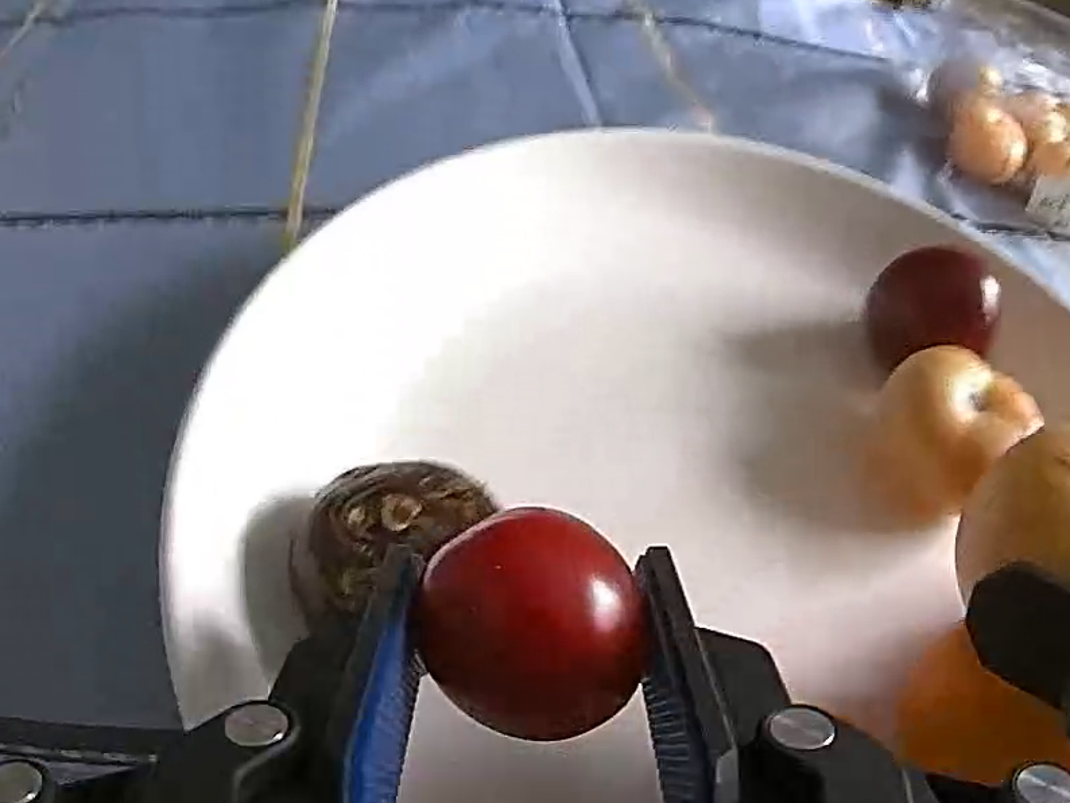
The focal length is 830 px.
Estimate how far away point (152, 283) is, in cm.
21.9
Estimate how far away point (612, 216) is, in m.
0.232
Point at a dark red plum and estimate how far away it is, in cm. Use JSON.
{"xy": [534, 624], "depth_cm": 9.9}
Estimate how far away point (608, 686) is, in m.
0.101
